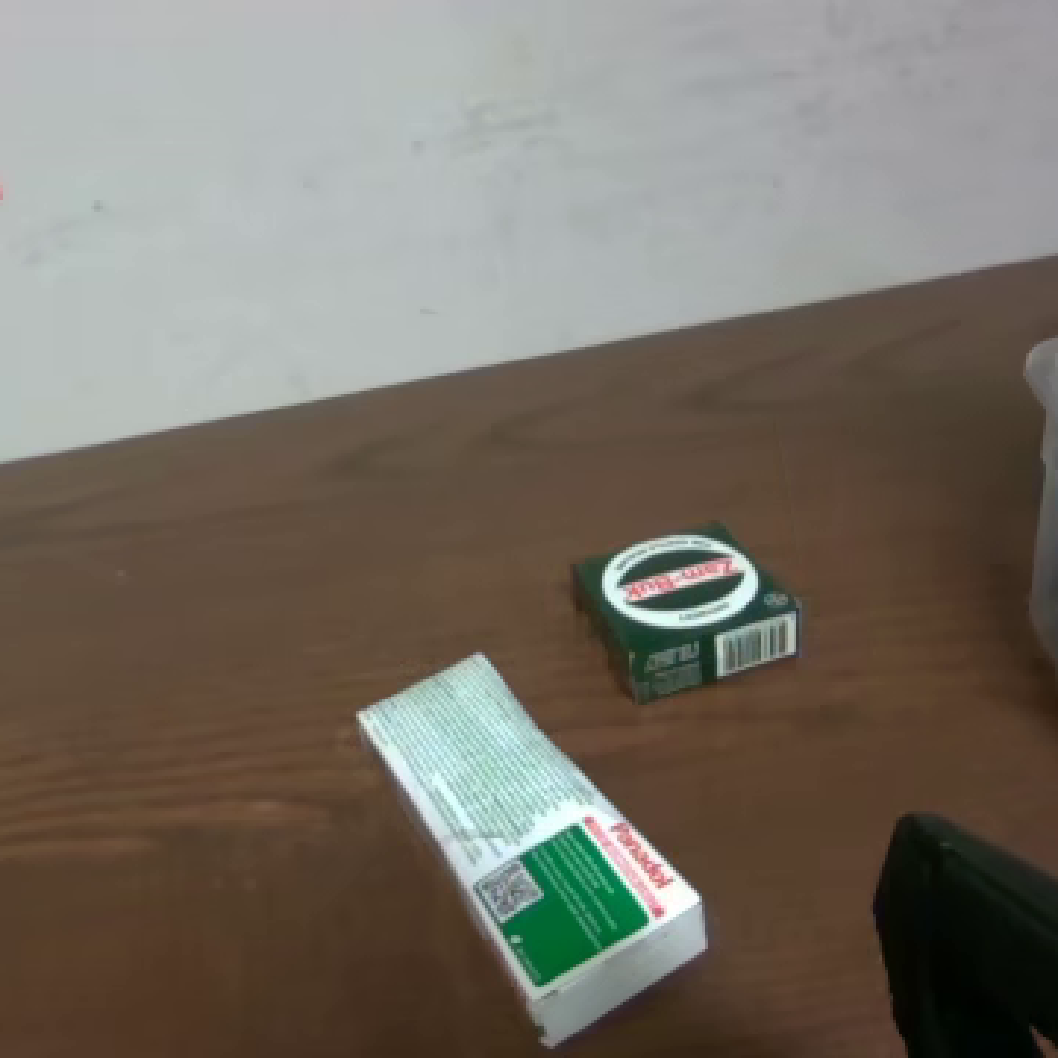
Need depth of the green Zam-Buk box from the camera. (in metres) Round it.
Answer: 0.34
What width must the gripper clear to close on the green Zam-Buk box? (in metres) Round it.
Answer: 0.07
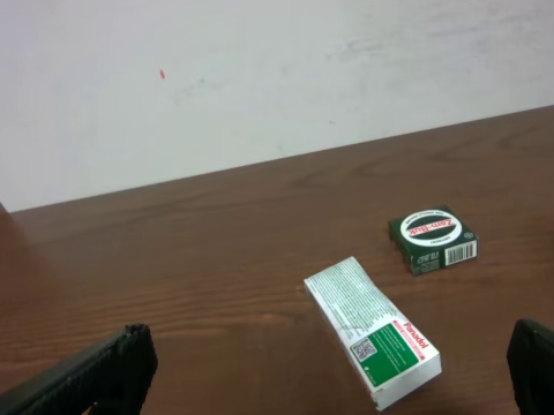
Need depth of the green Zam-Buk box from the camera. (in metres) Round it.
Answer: 0.33
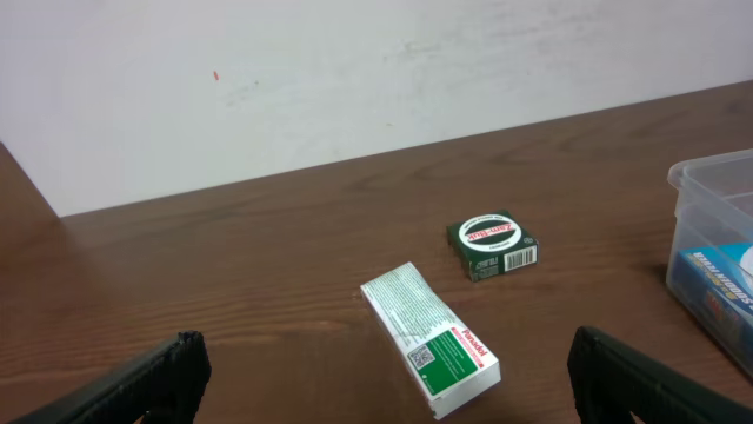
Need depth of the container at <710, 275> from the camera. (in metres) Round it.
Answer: 0.25
